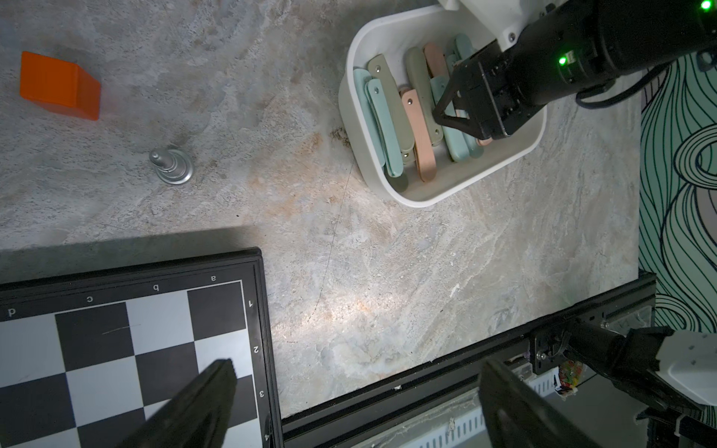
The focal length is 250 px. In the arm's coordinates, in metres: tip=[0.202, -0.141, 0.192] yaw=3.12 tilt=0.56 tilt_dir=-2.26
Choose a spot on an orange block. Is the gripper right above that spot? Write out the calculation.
Orange block: pixel (58, 85)
Spot straight below the gripper: (291, 271)
Offset right in the picture ≈ -0.159 m
Offset up in the picture ≈ 0.140 m
Picture right, in the arm's axes = (cos(yaw), sin(yaw)) = (cos(3.12), sin(3.12)) = (-1.000, 0.022)
Picture up, in the arm's axes = (-sin(yaw), cos(yaw)) = (-0.022, -1.000)
Move = offset right × picture right + offset up × picture up = -0.159 × (-1.000, 0.022) + 0.140 × (-0.022, -1.000) = (0.156, -0.143) m
New position = tip + move = (0.202, -0.141) + (0.156, -0.143) = (0.358, -0.284) m
Distance to move = √(0.156² + (-0.143)²) = 0.212 m
Lined up (within 0.02 m)? 0.212 ≥ 0.02, so no
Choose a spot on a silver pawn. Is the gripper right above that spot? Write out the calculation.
Silver pawn: pixel (172, 168)
Spot straight below the gripper: (291, 271)
Offset right in the picture ≈ -0.094 m
Offset up in the picture ≈ 0.090 m
Picture right, in the arm's axes = (cos(yaw), sin(yaw)) = (cos(3.12), sin(3.12)) = (-1.000, 0.022)
Picture up, in the arm's axes = (-sin(yaw), cos(yaw)) = (-0.022, -1.000)
Move = offset right × picture right + offset up × picture up = -0.094 × (-1.000, 0.022) + 0.090 × (-0.022, -1.000) = (0.092, -0.092) m
New position = tip + move = (0.202, -0.141) + (0.092, -0.092) = (0.294, -0.233) m
Distance to move = √(0.092² + (-0.092)²) = 0.130 m
Lined up (within 0.02 m)? 0.130 ≥ 0.02, so no
